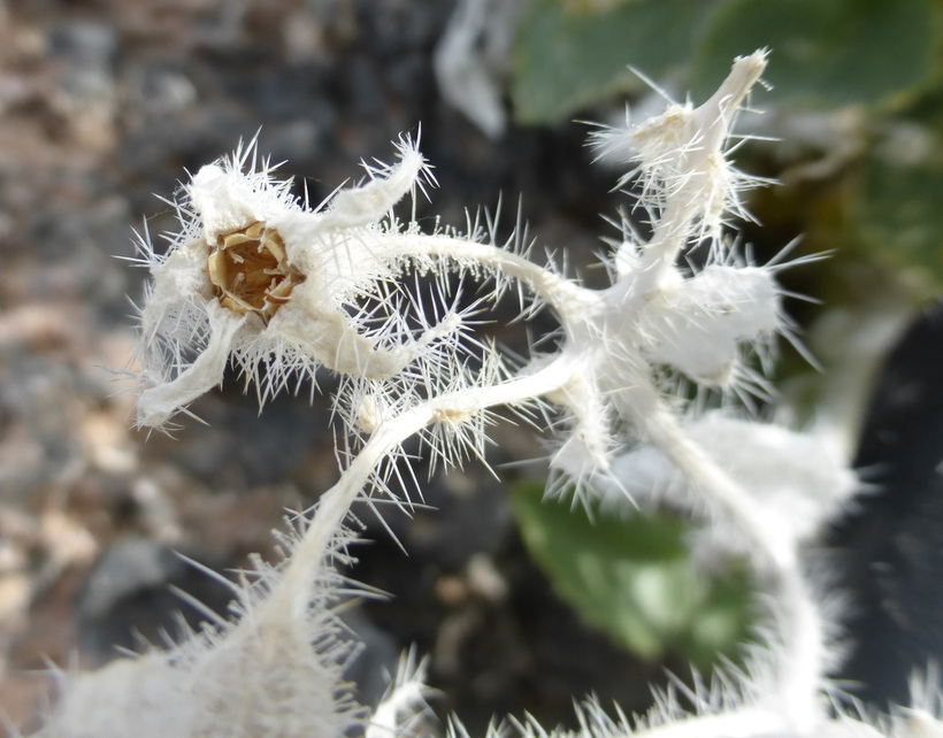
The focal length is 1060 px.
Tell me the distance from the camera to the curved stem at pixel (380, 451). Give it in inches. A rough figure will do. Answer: 3
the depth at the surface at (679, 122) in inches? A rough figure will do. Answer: 3
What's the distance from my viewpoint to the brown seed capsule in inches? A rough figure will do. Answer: 3
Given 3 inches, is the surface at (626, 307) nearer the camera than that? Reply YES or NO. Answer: NO
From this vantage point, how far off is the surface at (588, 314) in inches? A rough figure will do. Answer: 4
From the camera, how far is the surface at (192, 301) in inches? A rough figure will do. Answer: 3
